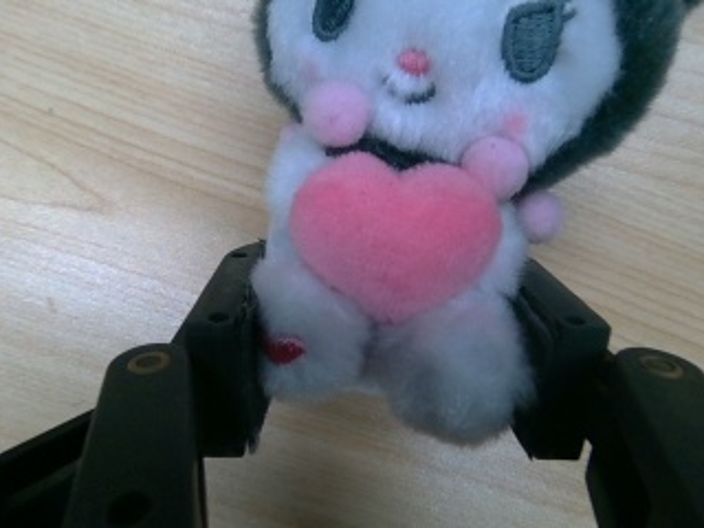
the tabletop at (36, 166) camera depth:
11.7 cm
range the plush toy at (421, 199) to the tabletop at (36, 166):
10.3 cm
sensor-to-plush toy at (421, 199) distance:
6.8 cm
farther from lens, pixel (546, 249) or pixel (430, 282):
pixel (546, 249)
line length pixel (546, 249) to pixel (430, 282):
6.9 cm
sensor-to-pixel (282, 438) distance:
12.8 cm
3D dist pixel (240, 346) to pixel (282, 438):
6.6 cm
